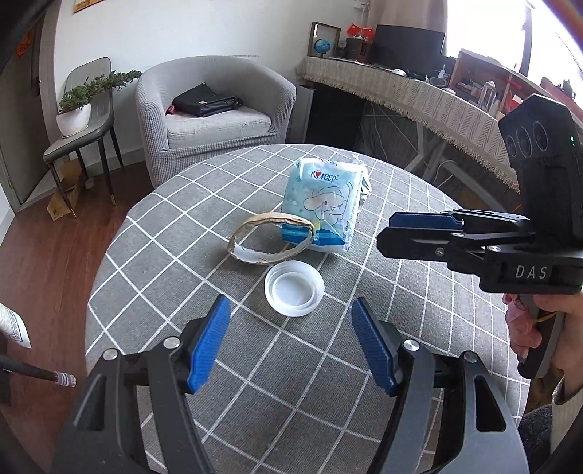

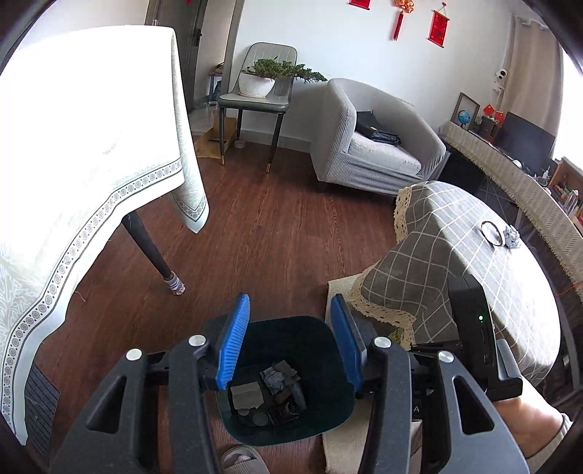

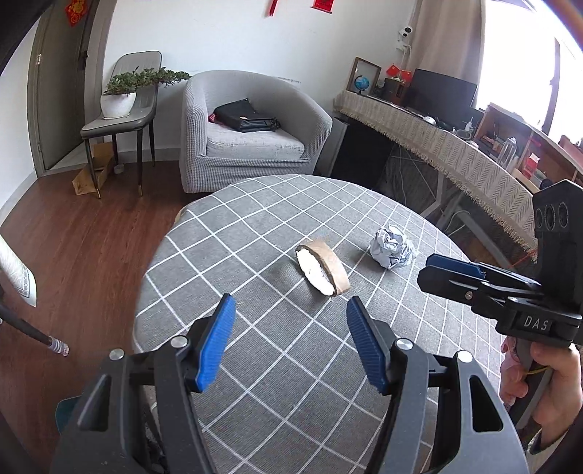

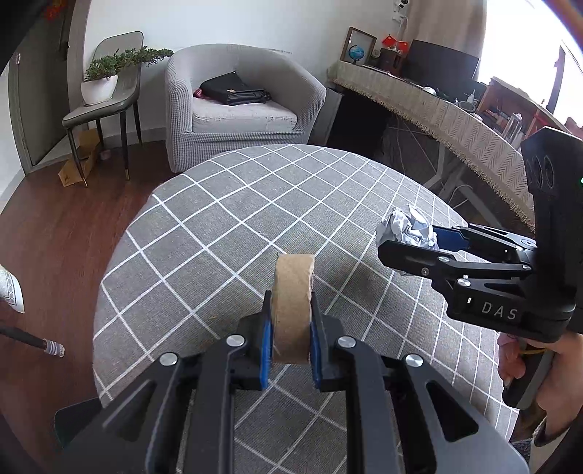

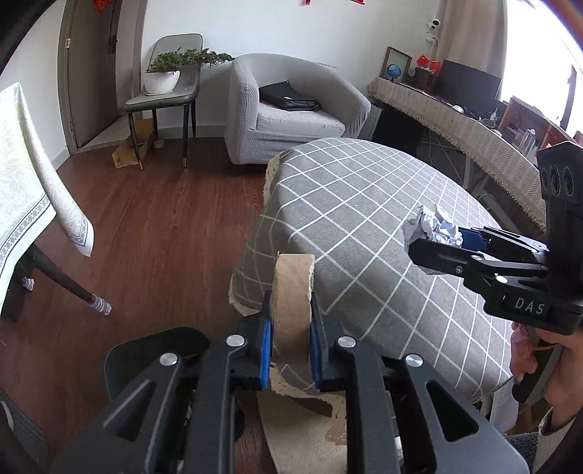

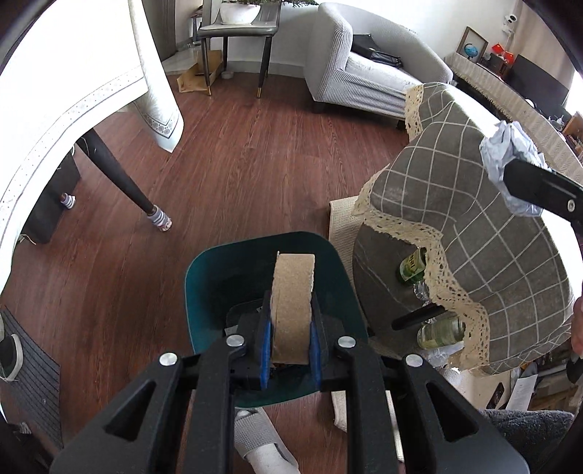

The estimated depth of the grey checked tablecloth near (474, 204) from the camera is 7.2 in.
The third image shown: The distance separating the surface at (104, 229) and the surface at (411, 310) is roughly 46.8 in.
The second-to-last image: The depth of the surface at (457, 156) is 45.4 in.
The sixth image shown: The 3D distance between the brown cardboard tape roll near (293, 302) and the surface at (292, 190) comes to 27.0 in.
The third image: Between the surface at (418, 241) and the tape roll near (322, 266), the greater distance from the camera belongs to the surface at (418, 241).
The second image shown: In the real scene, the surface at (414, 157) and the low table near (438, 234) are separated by 44.1 in, point to point.
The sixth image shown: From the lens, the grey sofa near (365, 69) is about 29.4 in away.
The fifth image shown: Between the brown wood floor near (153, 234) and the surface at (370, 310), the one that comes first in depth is the surface at (370, 310).
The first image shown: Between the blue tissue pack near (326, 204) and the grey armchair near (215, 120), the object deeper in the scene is the grey armchair.
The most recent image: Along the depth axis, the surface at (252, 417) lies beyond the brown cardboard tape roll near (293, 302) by 11.2 in.
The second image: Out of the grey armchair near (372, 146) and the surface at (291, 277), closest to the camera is the surface at (291, 277).
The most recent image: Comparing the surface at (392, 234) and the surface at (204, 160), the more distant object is the surface at (204, 160).
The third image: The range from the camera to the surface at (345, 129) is 52.5 in.
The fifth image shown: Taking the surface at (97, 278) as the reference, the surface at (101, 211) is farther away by 8.5 in.
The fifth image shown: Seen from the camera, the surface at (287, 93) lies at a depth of 43.7 in.
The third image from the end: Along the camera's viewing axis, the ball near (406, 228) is 5.7 in out.
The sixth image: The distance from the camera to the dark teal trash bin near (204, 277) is 12.7 in.
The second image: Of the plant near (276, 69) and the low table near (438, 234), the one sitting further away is the plant.
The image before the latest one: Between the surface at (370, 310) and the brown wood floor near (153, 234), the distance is 35.7 in.
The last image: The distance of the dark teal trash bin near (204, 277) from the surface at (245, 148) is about 26.2 in.
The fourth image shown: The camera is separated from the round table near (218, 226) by 7.0 in.
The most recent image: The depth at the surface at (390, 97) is 34.1 in.
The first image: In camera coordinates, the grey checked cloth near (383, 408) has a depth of 4.0 in.
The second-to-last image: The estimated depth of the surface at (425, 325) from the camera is 6.0 in.
